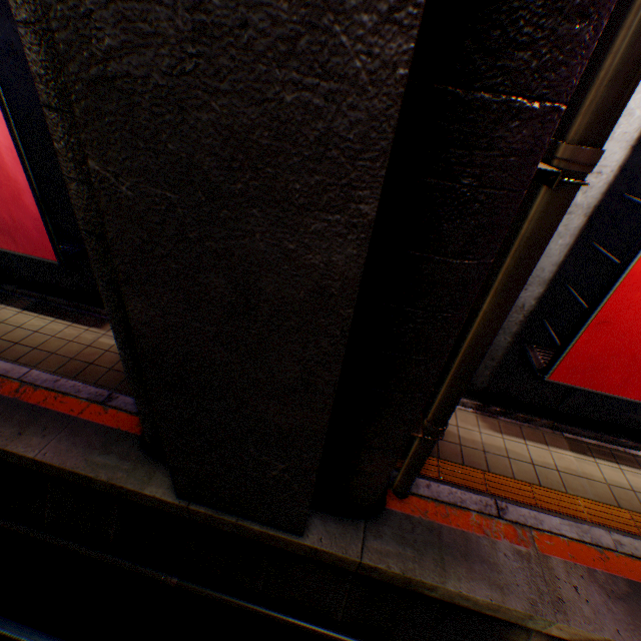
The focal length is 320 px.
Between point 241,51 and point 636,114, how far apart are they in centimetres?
392

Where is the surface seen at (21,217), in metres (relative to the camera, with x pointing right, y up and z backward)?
(-4.27, 1.47, -4.58)

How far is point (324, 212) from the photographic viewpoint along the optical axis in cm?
154

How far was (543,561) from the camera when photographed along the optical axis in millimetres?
3646

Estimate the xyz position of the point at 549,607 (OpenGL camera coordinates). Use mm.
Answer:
(2360, -2959, -3305)

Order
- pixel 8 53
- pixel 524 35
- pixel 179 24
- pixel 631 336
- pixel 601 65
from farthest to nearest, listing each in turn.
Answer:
pixel 8 53 → pixel 631 336 → pixel 601 65 → pixel 524 35 → pixel 179 24

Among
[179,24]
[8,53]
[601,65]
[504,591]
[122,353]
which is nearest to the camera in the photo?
[179,24]

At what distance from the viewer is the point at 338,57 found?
1.21 metres

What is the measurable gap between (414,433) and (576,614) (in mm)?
2492

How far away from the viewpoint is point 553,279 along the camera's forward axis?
409 cm

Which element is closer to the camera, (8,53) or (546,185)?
(546,185)

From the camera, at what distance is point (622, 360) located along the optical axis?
3.77 meters

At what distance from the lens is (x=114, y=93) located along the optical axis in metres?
1.45

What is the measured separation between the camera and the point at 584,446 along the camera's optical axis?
5043mm

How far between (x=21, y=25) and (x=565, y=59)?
279cm

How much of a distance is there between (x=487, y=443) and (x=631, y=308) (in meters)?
2.57

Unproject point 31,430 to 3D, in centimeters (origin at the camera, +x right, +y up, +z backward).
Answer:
(-373, -141, -413)

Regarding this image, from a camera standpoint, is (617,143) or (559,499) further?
(559,499)

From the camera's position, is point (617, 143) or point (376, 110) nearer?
point (376, 110)

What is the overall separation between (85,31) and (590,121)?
8.12 ft

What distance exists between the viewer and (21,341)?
5.33 meters

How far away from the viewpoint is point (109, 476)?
3797 mm

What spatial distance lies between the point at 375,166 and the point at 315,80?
396 mm
